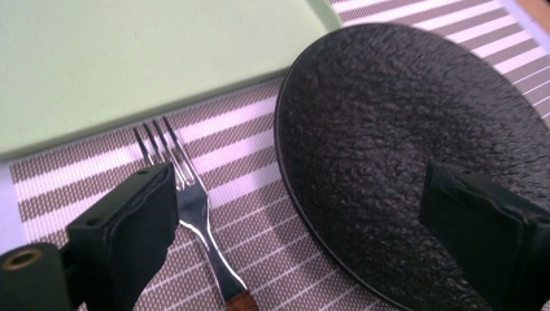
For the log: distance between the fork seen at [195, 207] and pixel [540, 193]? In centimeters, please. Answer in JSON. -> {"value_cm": 22.3}
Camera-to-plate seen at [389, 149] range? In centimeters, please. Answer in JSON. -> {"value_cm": 19.1}
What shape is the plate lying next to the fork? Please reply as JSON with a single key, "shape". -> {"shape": "round"}
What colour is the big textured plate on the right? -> Black
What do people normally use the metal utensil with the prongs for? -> Picking up and eating food
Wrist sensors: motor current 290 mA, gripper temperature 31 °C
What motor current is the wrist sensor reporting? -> The motor current is 290 mA.
